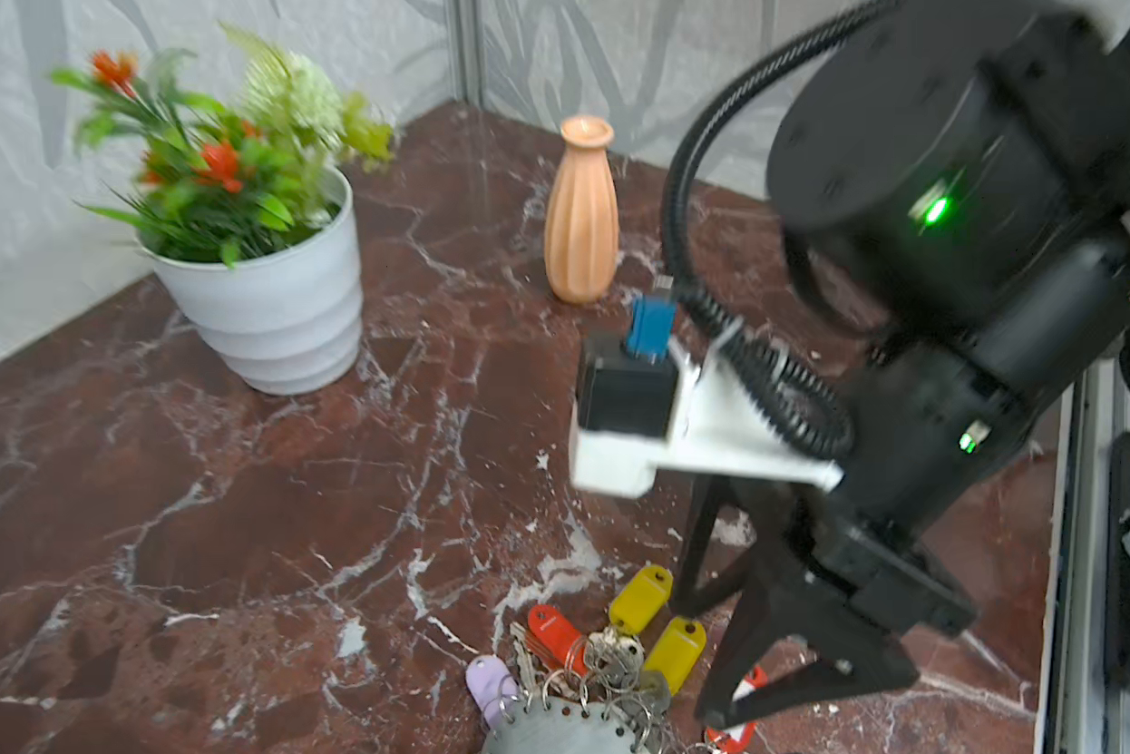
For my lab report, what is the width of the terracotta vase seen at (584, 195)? approx. 5.4 centimeters
